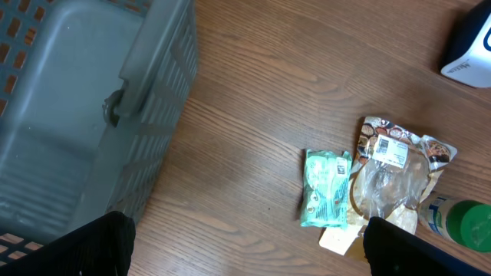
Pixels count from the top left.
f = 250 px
In this wrist-cam shot, should you move up or down to point straight at the grey basket @ (x=87, y=48)? Answer: It has to go up to point at the grey basket @ (x=87, y=48).
Does the end effector have to travel left to line up with the teal packet @ (x=327, y=165)? (Y/N) Answer: N
In the direction the gripper is pointing, how far off is the teal packet @ (x=327, y=165)? Report lengths in millimetres. Answer: Roughly 261 mm ahead of the tips.
Along the approach axis only, how far from the fingertips to the grey basket @ (x=87, y=48)? Report lengths in millimetres. Answer: 331 mm.
